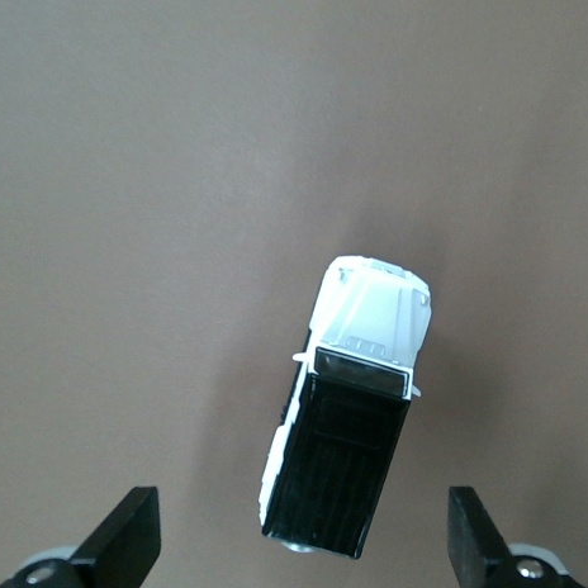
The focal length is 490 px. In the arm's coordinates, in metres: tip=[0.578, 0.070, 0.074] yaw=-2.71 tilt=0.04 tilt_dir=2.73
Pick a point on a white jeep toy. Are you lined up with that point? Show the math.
White jeep toy: pixel (357, 406)
Going straight down, the gripper lands at: (308, 453)
Gap right in the picture ≈ 0.021 m
Gap up in the picture ≈ 0.019 m
Picture right, in the arm's axes = (cos(yaw), sin(yaw)) = (cos(-2.71), sin(-2.71)) = (-0.908, -0.418)
Picture up, in the arm's axes = (-sin(yaw), cos(yaw)) = (0.418, -0.908)
Move = gap right × picture right + gap up × picture up = 0.021 × (-0.908, -0.418) + 0.019 × (0.418, -0.908) = (-0.011, -0.026) m
Goal = tip + move = (0.578, 0.070) + (-0.011, -0.026) = (0.567, 0.044) m
Length of the move = √((-0.011)² + (-0.026)²) = 0.028 m
Lined up (within 0.02 m)? 0.028 ≥ 0.02, so no
